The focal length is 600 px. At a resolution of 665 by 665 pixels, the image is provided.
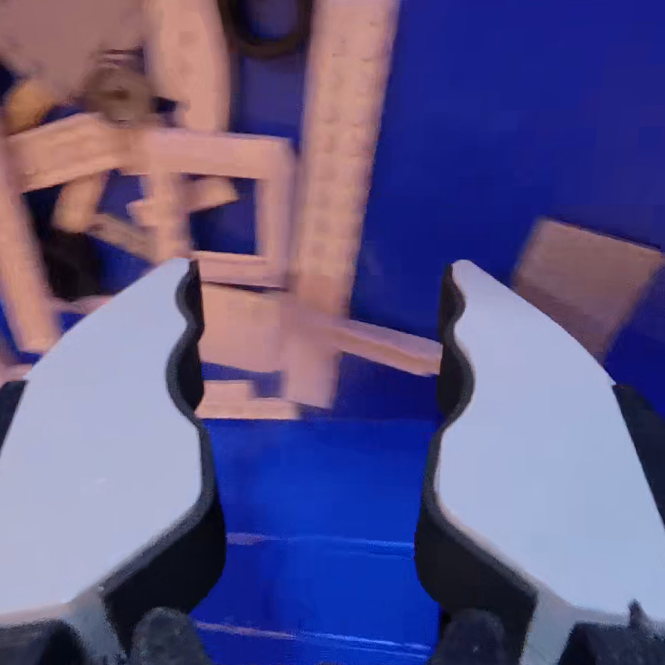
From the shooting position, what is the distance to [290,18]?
0.486 feet

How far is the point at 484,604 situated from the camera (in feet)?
0.233

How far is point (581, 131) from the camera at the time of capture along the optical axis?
15.0cm

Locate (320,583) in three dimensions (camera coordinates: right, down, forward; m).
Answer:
(-0.004, 0.070, 0.172)

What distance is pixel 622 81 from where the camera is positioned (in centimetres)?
14.2

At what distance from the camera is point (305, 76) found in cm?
15.5

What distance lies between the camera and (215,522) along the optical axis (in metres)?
0.076

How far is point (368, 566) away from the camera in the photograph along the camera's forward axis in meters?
0.173

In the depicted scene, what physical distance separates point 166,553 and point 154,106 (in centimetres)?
13.1

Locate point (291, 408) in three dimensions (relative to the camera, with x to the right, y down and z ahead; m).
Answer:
(-0.015, 0.027, 0.217)

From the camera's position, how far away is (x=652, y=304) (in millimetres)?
171

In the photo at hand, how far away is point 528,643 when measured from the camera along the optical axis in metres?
0.068

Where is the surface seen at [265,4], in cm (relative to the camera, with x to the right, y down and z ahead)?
(-1.7, -8.4, 14.8)
